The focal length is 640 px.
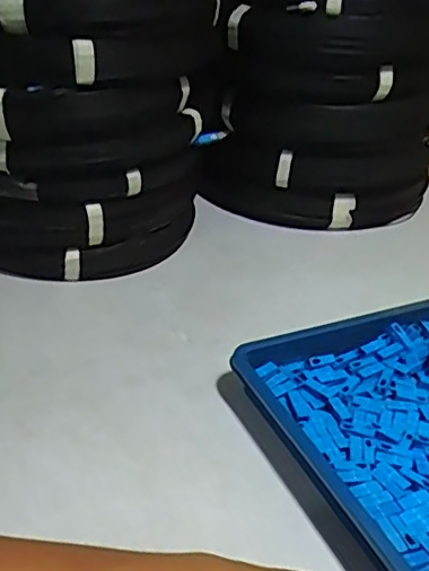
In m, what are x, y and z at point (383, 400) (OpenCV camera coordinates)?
(0.133, 0.092, 0.515)

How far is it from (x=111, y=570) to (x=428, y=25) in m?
0.597

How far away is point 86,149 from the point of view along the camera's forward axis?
0.530m

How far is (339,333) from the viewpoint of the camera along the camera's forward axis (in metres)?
0.541

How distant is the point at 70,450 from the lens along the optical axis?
430 millimetres

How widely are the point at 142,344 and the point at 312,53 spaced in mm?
345

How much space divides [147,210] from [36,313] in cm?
14.5

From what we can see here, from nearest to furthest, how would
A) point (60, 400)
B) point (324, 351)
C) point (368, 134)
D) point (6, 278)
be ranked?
point (60, 400) < point (324, 351) < point (6, 278) < point (368, 134)

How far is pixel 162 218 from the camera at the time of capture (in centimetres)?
63.3

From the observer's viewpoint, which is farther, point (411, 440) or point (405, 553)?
point (411, 440)

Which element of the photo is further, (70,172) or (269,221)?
(269,221)

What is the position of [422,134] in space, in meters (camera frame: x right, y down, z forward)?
(0.228, -0.165, 0.735)

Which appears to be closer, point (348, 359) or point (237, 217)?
point (348, 359)

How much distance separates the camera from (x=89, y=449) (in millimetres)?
434

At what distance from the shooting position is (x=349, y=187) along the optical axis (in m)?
0.727

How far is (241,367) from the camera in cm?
50.5

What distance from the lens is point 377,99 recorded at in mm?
678

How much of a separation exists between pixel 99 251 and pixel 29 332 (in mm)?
111

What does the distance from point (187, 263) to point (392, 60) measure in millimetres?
285

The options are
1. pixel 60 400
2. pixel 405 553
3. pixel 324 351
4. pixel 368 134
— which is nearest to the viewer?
pixel 405 553

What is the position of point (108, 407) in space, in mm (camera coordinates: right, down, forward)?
(-79, 92, 469)

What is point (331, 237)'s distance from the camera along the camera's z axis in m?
0.739

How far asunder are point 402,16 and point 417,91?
8.5 cm
